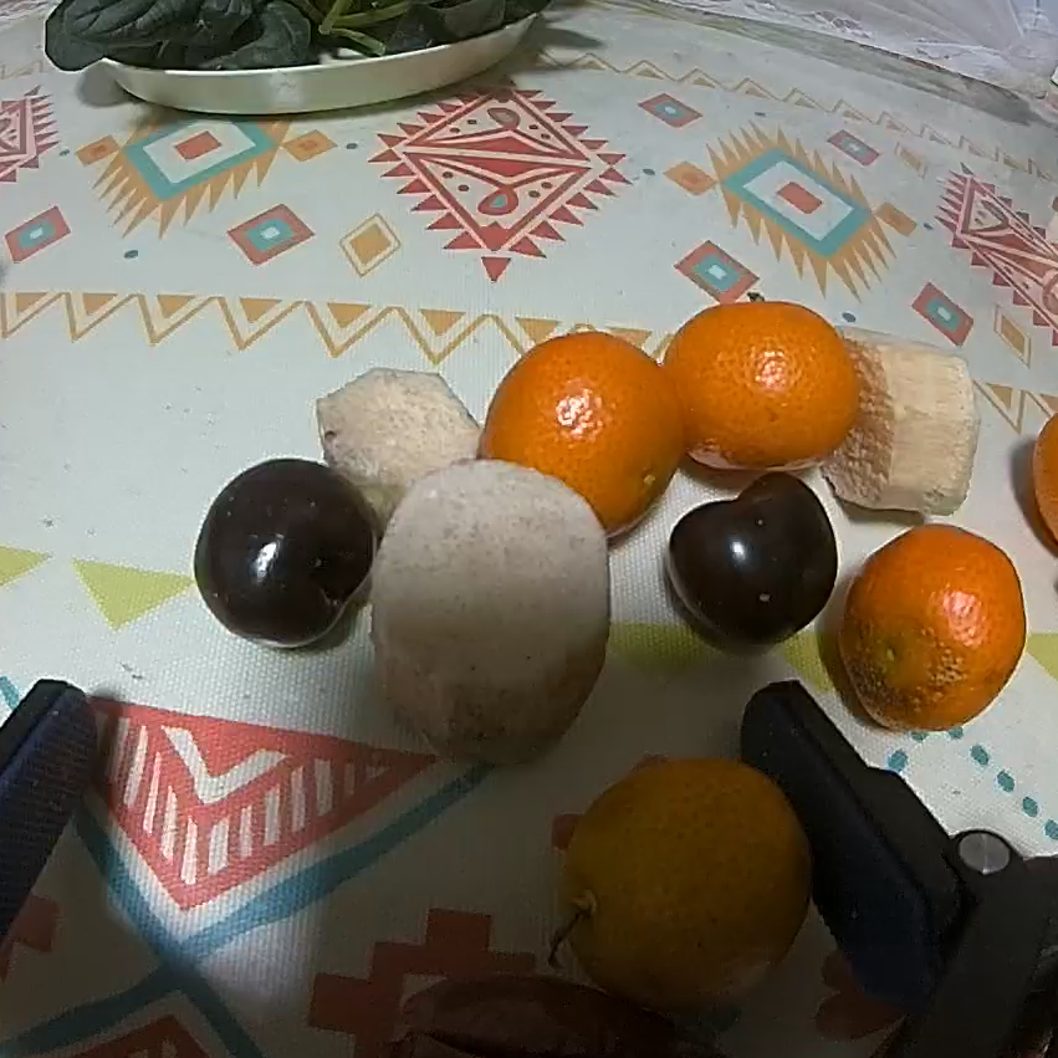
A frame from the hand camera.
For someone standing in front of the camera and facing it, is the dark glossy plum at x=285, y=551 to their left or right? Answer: right
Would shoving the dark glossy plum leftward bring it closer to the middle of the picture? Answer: no
